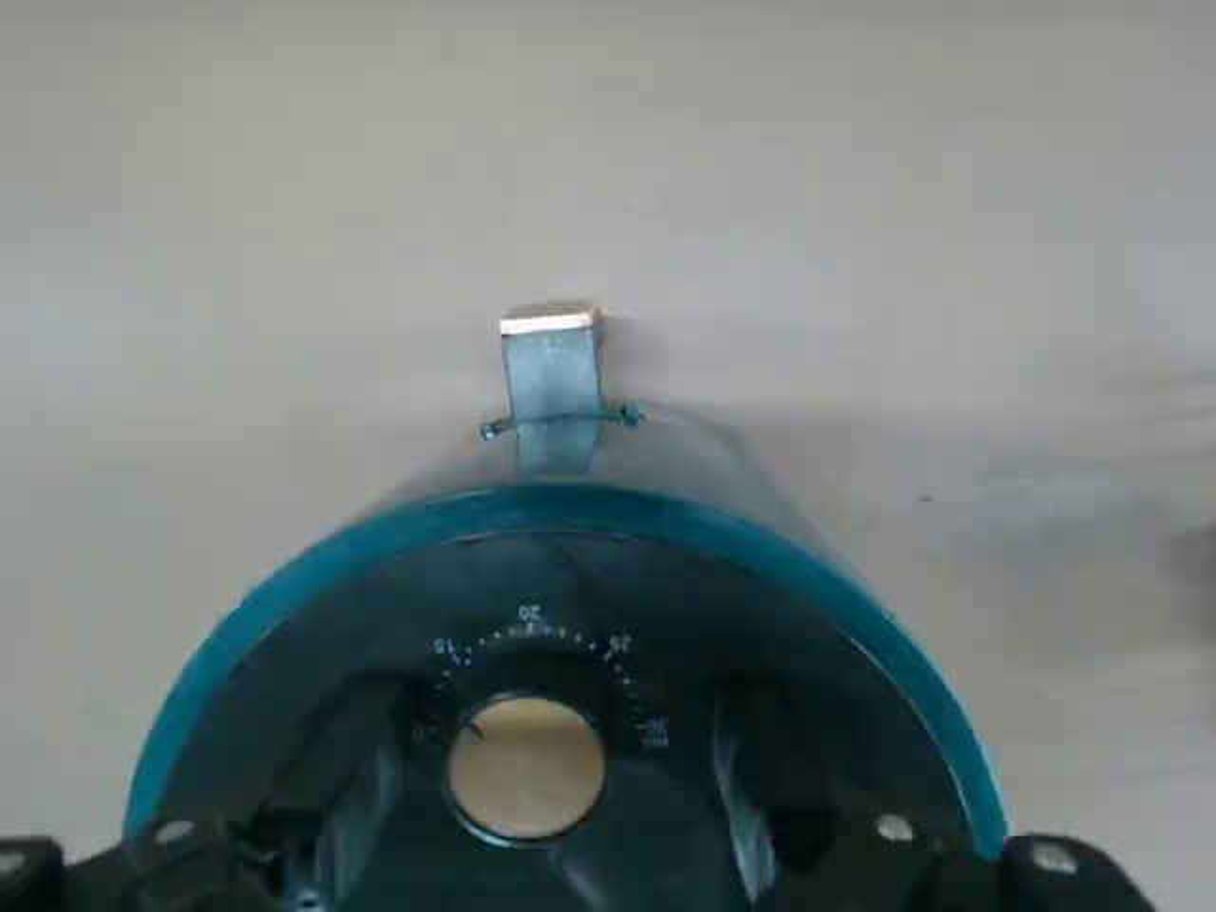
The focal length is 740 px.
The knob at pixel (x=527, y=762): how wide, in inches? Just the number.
1.2

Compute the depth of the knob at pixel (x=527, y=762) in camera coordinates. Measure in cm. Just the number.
14.2

